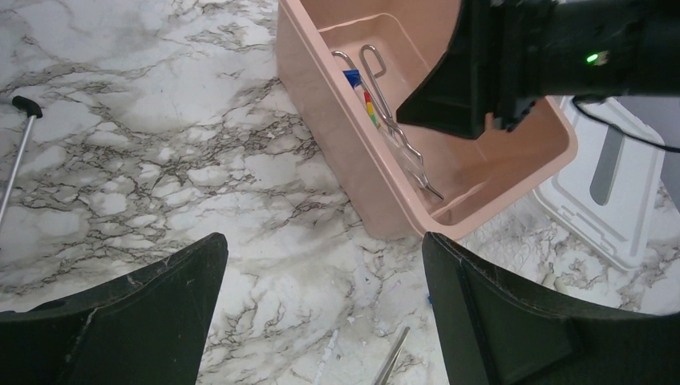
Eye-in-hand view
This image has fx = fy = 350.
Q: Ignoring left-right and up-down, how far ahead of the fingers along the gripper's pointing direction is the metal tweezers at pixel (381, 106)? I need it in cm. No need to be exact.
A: 30
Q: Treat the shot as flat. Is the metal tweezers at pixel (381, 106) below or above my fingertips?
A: Above.
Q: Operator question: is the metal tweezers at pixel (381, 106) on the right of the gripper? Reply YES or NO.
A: YES.
